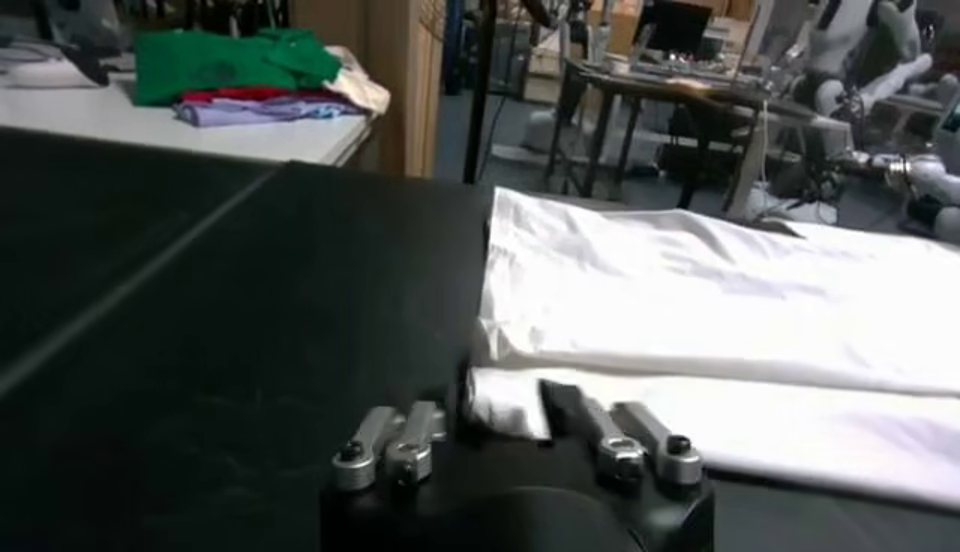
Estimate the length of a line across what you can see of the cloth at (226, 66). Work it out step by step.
True size ~ 28.6 cm
Edges: (136, 68), (339, 65)
Size in the image = sqrt((339 - 136)**2 + (68 - 65)**2) = 203 px
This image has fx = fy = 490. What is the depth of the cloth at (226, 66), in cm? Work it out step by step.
Distance = focal length * true size / size in the image = 490 * 28.6 / 203 = 69.0 cm
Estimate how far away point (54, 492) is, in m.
0.19
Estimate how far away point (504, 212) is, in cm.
46.7
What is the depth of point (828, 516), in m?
0.23
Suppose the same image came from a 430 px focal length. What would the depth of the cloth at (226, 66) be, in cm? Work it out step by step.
Distance = focal length * true size / size in the image = 430 * 28.6 / 203 = 60.6 cm
